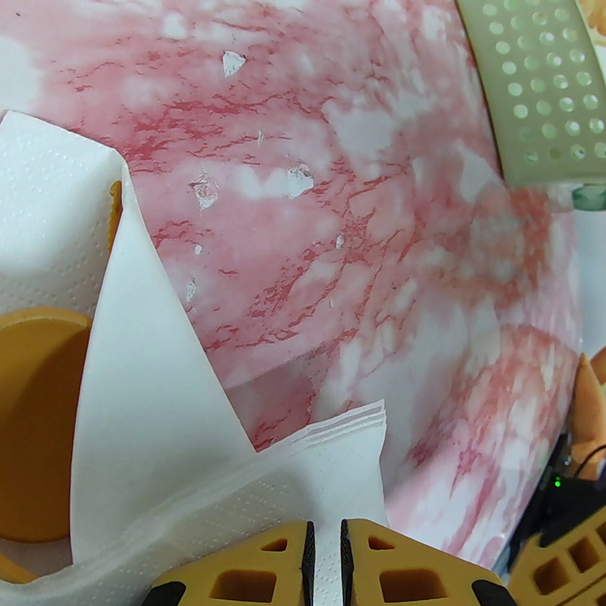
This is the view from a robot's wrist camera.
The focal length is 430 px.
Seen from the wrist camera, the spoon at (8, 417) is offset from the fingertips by 4.9 cm left.
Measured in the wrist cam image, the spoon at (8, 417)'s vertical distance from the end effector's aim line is 4.3 cm up.
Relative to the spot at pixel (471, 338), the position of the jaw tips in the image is lower.
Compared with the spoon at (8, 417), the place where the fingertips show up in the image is lower.
